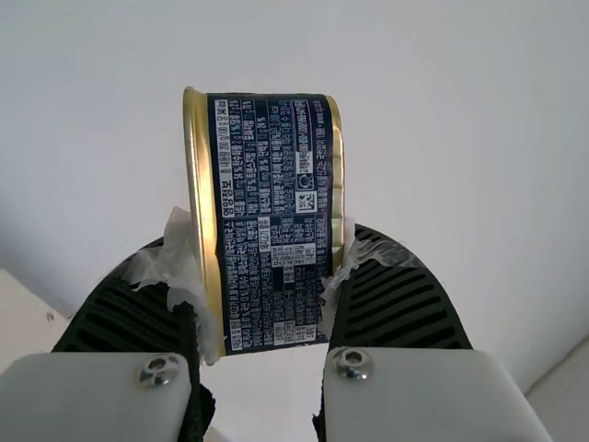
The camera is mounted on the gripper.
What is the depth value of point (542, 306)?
That's 0.933 m.
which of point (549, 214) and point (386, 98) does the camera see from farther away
It would be point (549, 214).
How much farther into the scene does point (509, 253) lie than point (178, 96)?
Depth difference is 0.312 m.
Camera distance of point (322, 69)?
About 0.521 m from the camera.
